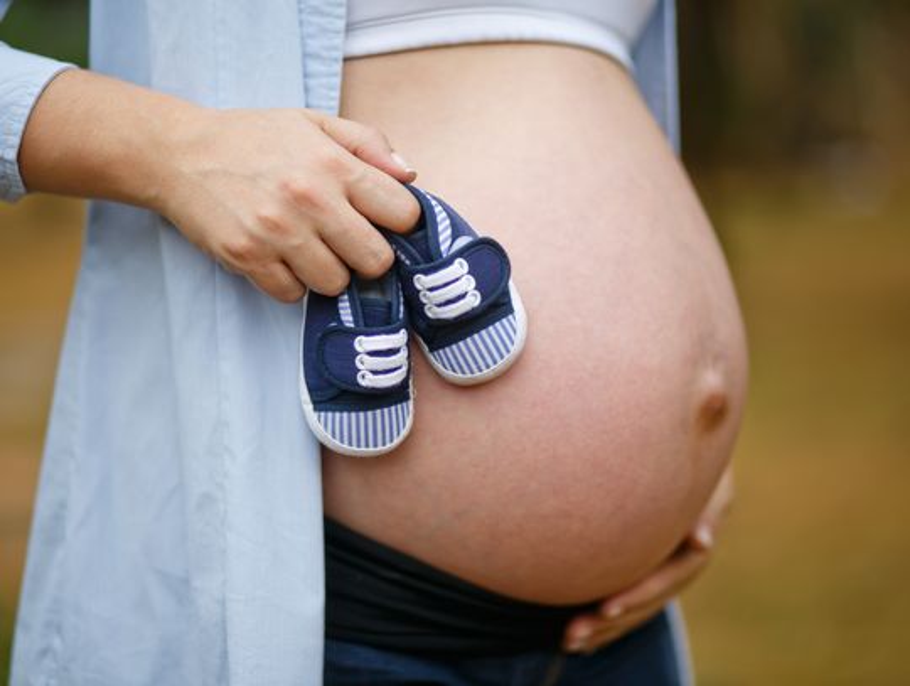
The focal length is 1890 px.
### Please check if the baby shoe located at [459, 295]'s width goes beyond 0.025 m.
Yes.

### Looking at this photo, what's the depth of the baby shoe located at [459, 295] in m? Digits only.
0.855

